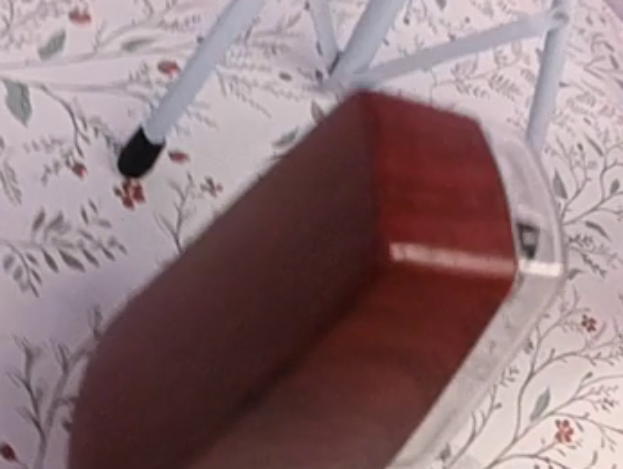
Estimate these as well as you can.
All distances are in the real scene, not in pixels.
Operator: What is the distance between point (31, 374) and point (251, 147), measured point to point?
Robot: 7.3 inches
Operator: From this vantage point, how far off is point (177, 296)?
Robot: 5.9 inches
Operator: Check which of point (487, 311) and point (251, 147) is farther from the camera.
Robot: point (251, 147)
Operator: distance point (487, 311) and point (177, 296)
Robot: 3.3 inches
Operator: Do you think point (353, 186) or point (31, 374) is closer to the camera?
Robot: point (353, 186)
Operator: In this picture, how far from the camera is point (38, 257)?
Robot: 10.8 inches
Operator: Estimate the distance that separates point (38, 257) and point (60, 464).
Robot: 3.9 inches
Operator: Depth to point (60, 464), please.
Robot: 8.9 inches
